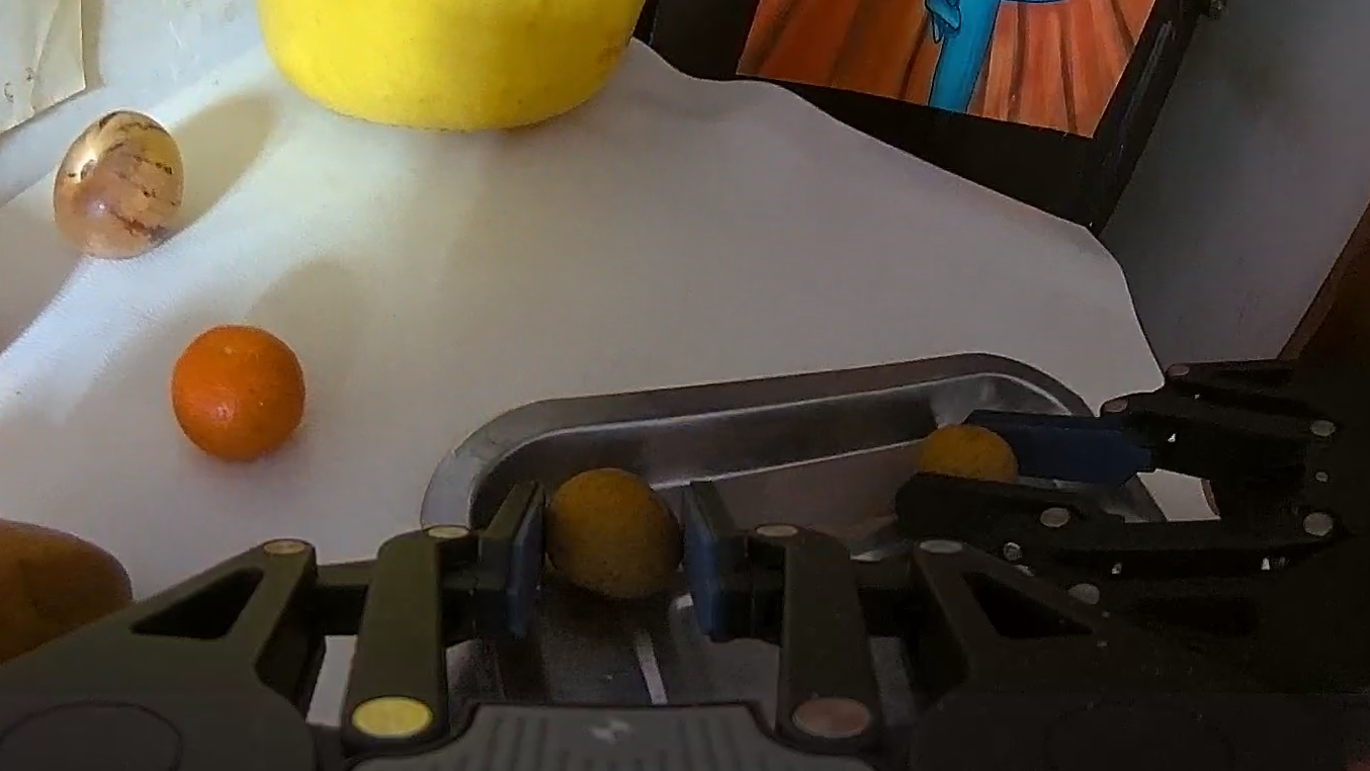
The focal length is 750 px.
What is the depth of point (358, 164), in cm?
27.5
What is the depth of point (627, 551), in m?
0.14
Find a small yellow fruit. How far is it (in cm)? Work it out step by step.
Position in the image: (613, 533)
Edge pixels: (612, 599), (615, 468)
Span in the image = √((615 - 612)² + (599 - 468)²) = 131 px
Physical span ≈ 2.7 cm
Distance = focal length · physical span / span in the image = 750 · 2.7 / 131 = 15.5 cm
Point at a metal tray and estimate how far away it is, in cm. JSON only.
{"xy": [768, 417], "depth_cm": 19.6}
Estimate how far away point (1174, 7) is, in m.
0.76
